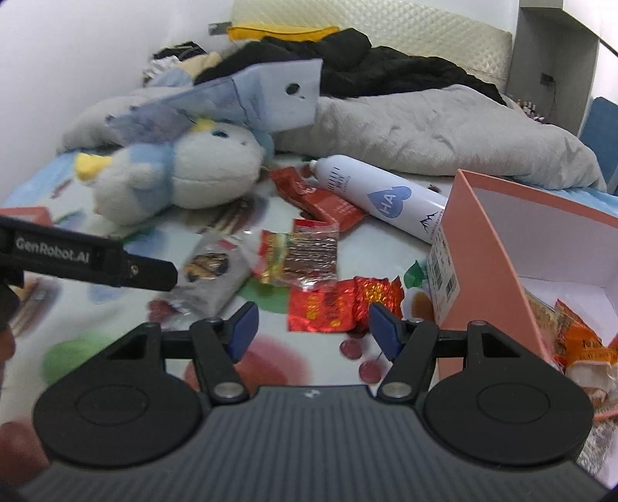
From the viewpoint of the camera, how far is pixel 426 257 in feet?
1.033

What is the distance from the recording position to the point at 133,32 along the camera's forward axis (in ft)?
3.587

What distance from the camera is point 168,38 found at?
4.702ft

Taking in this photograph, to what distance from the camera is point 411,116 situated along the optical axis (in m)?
0.510

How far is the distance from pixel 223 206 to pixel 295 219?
0.108m

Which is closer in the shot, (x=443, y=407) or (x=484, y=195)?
(x=443, y=407)

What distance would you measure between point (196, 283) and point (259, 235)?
0.346 ft

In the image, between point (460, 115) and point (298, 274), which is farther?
point (460, 115)

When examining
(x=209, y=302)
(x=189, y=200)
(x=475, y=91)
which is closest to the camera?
(x=209, y=302)

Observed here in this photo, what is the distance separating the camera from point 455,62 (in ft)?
4.539

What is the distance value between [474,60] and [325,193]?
1772 millimetres

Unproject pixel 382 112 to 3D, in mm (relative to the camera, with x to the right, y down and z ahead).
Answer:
(132, -239, 496)

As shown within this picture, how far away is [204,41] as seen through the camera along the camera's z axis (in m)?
1.566

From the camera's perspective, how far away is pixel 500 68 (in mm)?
1338

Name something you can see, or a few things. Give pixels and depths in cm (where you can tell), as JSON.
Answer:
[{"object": "red foil packet", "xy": [340, 304], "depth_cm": 25.2}, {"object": "white spray bottle", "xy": [382, 197], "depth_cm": 33.1}, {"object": "pink box", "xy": [502, 239]}]

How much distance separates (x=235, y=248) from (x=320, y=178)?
6.36 inches

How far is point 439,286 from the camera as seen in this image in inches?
9.66

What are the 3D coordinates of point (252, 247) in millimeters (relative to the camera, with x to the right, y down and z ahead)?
(-67, 9, 312)
